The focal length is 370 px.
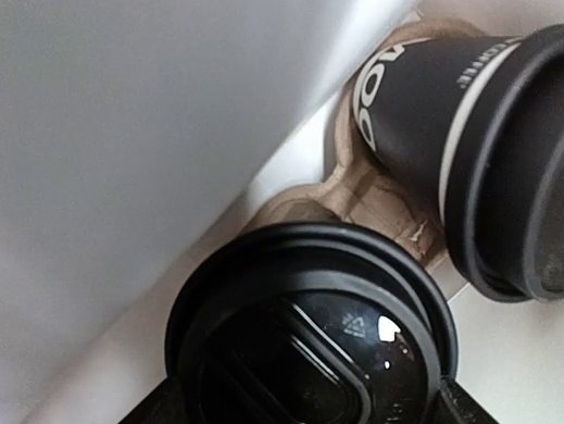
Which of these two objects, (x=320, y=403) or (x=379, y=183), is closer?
(x=320, y=403)

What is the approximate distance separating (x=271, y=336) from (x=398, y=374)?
32mm

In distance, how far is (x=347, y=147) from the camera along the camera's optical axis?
8.92 inches

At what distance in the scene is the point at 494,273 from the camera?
0.302 feet

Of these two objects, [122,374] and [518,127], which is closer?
[518,127]

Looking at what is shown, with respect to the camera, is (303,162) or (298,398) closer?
(298,398)

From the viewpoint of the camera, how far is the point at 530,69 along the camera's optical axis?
75 millimetres

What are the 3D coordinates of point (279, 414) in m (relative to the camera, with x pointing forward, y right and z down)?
(0.083, -0.001, 0.051)

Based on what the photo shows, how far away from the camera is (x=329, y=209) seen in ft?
0.754

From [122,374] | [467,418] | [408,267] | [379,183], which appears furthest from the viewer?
[122,374]

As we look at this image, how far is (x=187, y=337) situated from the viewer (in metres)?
0.084

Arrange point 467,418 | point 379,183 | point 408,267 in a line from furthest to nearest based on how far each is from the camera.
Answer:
point 379,183 > point 408,267 > point 467,418

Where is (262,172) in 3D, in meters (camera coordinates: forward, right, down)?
(0.248, -0.013, -0.027)

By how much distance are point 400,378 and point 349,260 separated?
0.032m

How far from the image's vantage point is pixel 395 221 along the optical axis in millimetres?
218

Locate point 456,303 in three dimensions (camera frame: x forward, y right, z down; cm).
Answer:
(20.0, 10.6, 5.6)

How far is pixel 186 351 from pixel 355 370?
4.1 cm

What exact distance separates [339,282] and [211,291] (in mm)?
33

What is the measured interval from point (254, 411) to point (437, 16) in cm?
24.4

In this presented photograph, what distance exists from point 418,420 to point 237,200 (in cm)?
19.7

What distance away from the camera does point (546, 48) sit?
7.2 cm

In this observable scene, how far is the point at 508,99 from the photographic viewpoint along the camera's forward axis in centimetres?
7.7

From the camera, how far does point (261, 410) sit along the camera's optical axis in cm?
8.3
